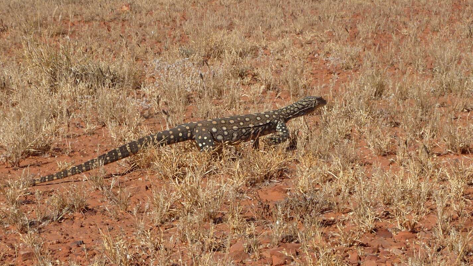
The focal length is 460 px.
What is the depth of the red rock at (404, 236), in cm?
384.4
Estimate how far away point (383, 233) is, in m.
3.932
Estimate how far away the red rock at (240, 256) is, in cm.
370.3
